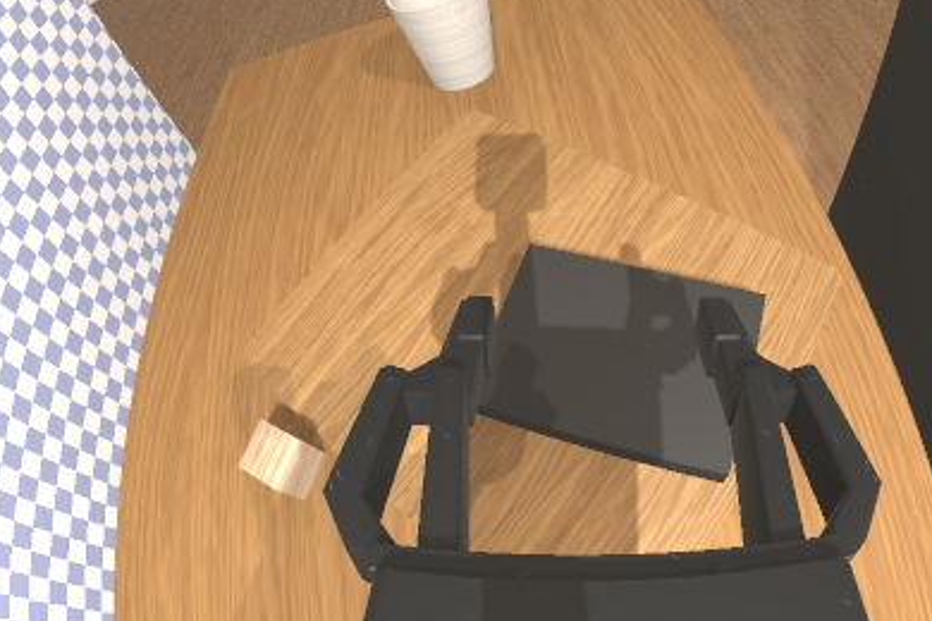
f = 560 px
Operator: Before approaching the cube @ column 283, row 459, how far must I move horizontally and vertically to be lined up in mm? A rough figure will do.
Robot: left by 163, down by 137
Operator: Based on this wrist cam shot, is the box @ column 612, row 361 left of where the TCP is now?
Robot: Nope
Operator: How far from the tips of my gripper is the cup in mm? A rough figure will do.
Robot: 323
